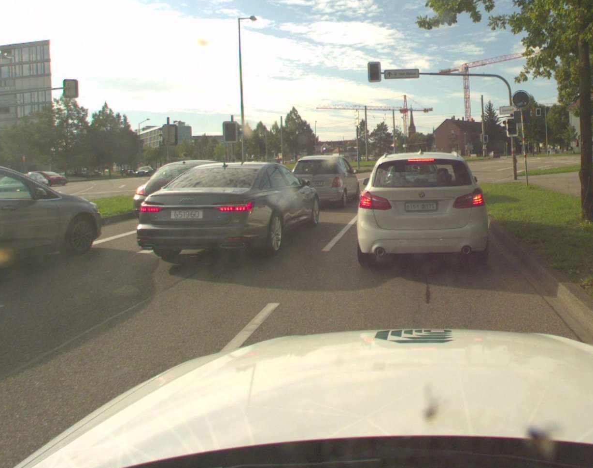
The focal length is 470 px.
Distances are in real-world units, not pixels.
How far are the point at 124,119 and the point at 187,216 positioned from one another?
85906mm

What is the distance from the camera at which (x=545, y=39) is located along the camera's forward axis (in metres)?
7.97

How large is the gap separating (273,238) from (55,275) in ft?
9.40

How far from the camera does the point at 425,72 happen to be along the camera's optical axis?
70.8ft

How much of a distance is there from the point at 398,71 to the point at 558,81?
590 inches

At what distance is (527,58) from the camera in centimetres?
894

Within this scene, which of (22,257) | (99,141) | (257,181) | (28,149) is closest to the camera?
(257,181)

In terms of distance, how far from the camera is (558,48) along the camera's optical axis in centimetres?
828

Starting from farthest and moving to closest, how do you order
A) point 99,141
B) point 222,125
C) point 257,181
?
point 99,141 > point 222,125 > point 257,181

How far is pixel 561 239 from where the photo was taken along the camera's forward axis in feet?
20.7

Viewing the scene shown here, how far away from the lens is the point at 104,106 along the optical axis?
280 ft

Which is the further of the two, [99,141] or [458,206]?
[99,141]

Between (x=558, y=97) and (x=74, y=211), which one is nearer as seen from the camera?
(x=74, y=211)

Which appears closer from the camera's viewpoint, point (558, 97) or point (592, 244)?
point (592, 244)

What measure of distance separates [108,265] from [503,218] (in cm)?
678

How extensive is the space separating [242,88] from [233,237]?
22378mm

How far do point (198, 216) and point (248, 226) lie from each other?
2.24 ft

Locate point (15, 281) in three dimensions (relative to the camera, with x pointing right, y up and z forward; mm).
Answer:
(-3472, -513, 7321)

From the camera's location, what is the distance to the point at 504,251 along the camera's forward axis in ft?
22.8

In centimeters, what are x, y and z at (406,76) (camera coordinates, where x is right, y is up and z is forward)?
(550, 768, 2202)

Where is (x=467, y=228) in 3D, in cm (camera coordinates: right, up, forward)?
(215, 4, 561)

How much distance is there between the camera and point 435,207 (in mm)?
5738

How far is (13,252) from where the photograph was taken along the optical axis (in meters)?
7.61
